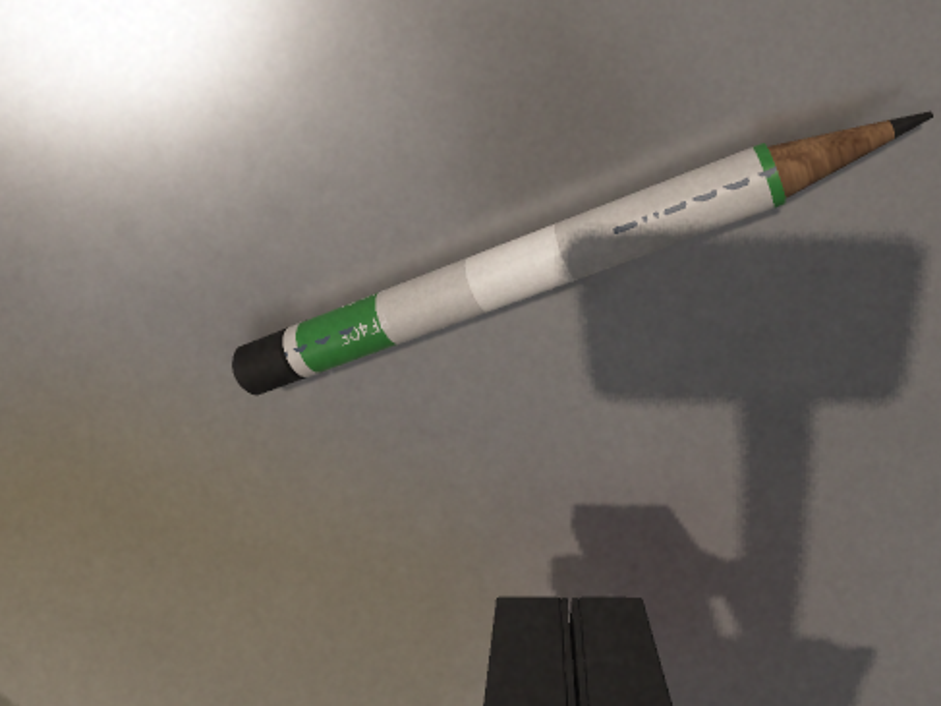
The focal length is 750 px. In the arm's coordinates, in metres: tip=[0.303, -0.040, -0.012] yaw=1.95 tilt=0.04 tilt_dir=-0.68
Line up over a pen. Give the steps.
Pen: pixel (559, 254)
Where the gripper would land: (559, 394)
Gap right in the image ~ -0.002 m
Gap up in the image ~ 0.041 m
Image right, in the arm's axes = (cos(yaw), sin(yaw)) = (cos(1.95), sin(1.95)) = (-0.370, 0.929)
Image up, in the arm's axes = (-sin(yaw), cos(yaw)) = (-0.929, -0.370)
Move = gap right * image right + gap up * image up = -0.002 * (-0.370, 0.929) + 0.041 * (-0.929, -0.370) = (-0.037, -0.017) m
New position = tip + move = (0.303, -0.040) + (-0.037, -0.017) = (0.266, -0.057) m
Distance to move = sqrt((-0.037)**2 + (-0.017)**2) = 0.041 m
Lined up before the move (within 0.02 m)? 0.041 >= 0.02, so no
